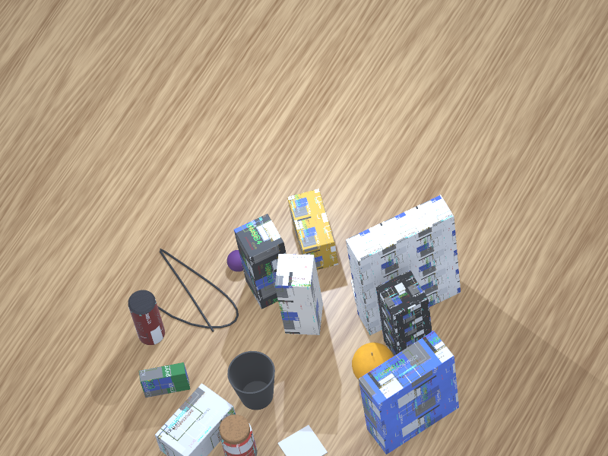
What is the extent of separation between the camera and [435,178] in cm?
503.1

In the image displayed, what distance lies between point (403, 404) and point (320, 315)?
1.099ft

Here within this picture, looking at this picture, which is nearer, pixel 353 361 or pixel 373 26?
pixel 353 361

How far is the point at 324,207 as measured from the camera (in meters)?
4.917

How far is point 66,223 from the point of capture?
5.059 meters

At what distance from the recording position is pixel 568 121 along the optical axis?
16.623 ft

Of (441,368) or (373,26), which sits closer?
(441,368)

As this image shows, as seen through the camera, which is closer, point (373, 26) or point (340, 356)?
point (340, 356)

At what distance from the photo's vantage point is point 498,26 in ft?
17.054

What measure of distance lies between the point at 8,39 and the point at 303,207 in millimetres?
804

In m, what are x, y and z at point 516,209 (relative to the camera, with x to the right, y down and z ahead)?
(0.416, -0.037, 4.978)

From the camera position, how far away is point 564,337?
4827 millimetres

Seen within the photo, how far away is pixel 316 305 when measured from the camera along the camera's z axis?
4.812 metres

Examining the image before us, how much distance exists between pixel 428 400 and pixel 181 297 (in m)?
0.575

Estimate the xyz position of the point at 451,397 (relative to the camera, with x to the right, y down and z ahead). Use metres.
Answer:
(0.273, 0.316, 4.719)

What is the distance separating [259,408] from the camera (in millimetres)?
4805

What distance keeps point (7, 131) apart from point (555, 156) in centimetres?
111.7
